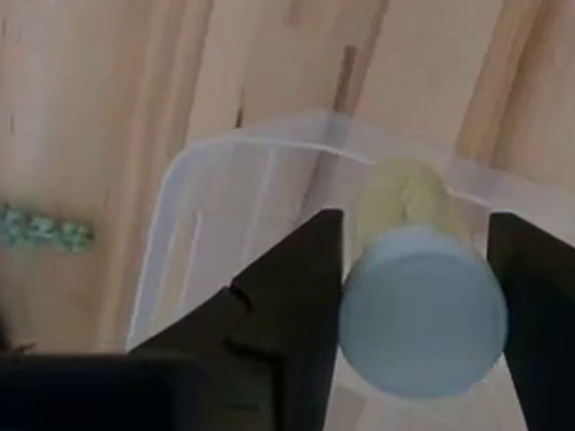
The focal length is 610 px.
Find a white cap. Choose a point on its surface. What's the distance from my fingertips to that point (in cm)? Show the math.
Where the fingertips would meet: pixel (427, 247), depth ≈ 11.0 cm
White cap: pixel (424, 315), depth ≈ 9.4 cm
Forward = object depth - fingertip depth = 9.4 - 11.0 = -1.6 cm
Right of the fingertips ≈ -0.2 cm
Down from the fingertips ≈ 0.8 cm
Straight-line distance = sqrt(forward^2 + right^2 + down^2) = sqrt((-1.6)^2 + (-0.2)^2 + 0.8^2) = 1.8 cm
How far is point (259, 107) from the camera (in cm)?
26.0
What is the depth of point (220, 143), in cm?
26.7
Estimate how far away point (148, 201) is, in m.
0.281
